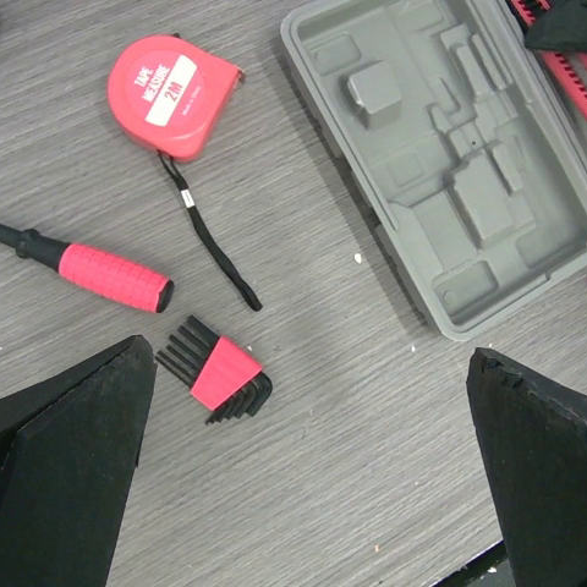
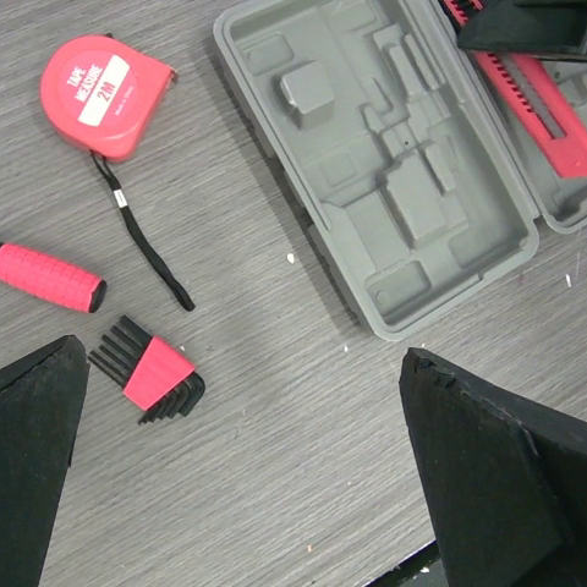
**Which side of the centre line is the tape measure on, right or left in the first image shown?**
left

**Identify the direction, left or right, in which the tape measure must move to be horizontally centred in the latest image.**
right

